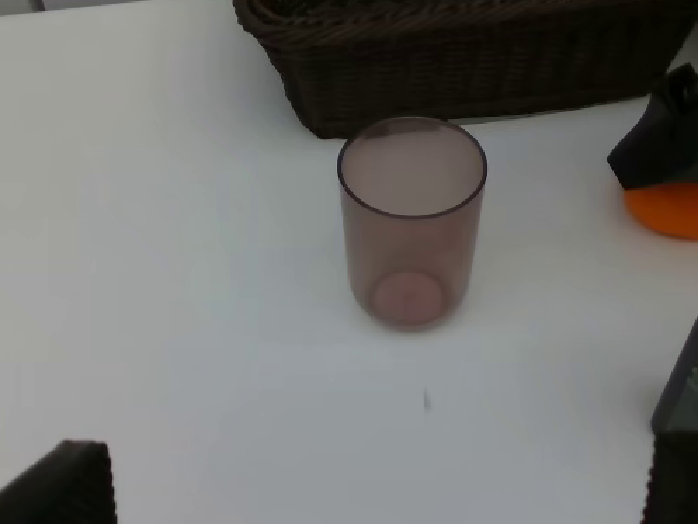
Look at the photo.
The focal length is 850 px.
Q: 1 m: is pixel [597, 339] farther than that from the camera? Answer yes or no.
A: No
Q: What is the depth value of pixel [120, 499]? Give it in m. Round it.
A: 0.40
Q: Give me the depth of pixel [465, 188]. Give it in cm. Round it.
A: 41
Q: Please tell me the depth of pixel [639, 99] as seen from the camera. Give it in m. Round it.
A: 0.57
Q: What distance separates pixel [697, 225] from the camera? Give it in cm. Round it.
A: 48
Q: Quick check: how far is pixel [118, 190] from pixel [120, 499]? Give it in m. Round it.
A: 0.21
